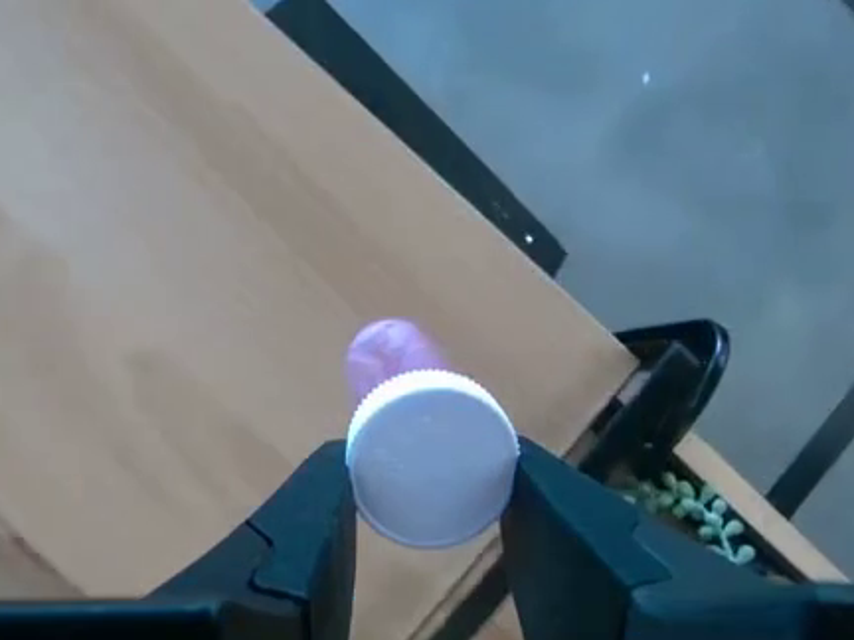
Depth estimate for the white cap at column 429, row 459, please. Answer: 9.6 centimetres
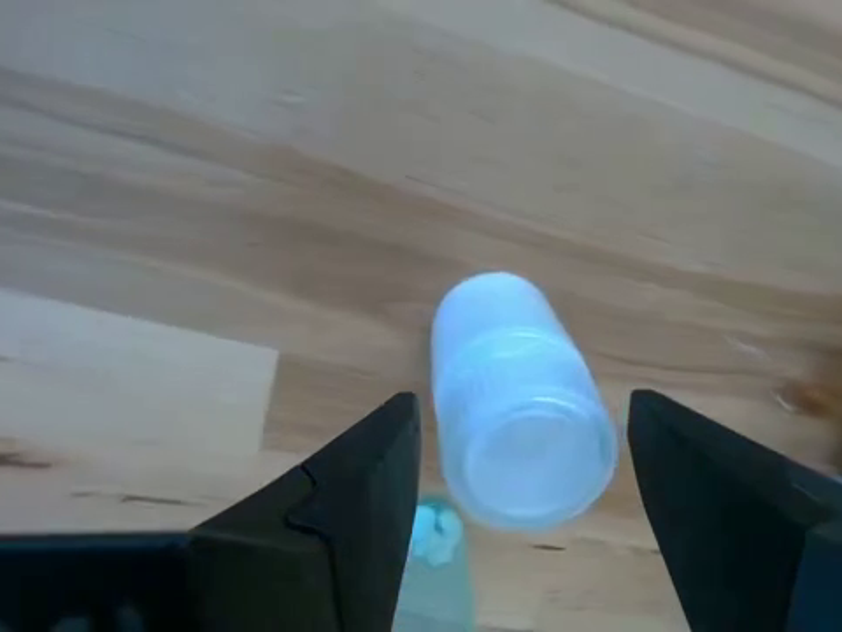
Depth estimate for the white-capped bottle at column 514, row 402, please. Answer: 9.8 centimetres
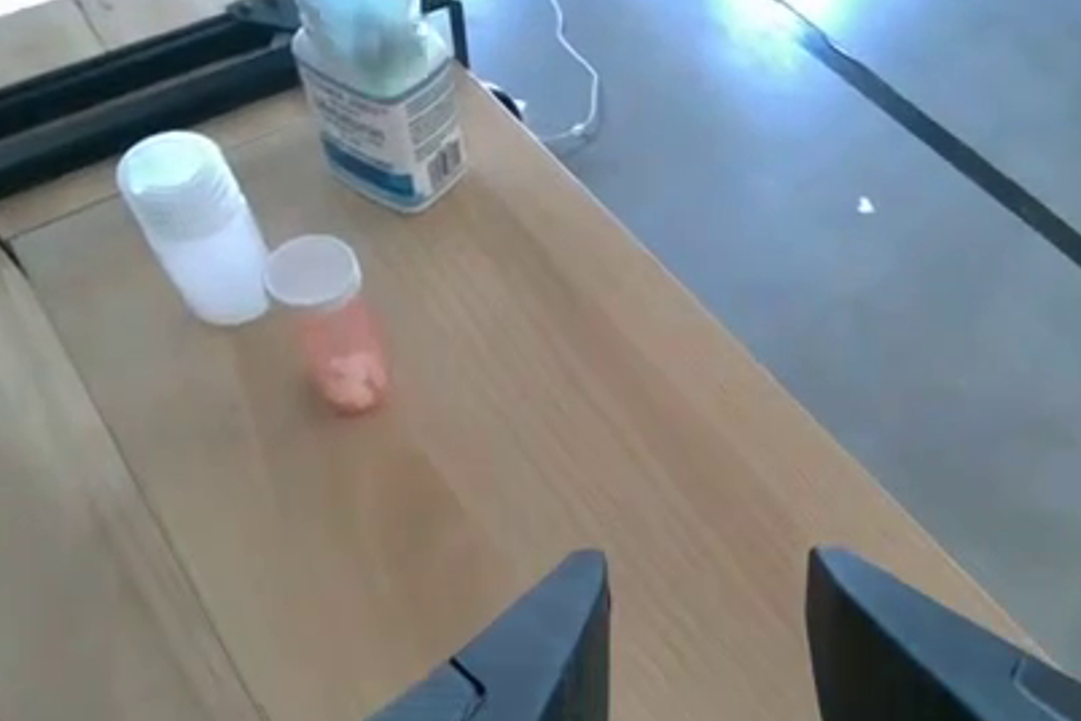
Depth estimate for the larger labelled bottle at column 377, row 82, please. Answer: 29.6 centimetres
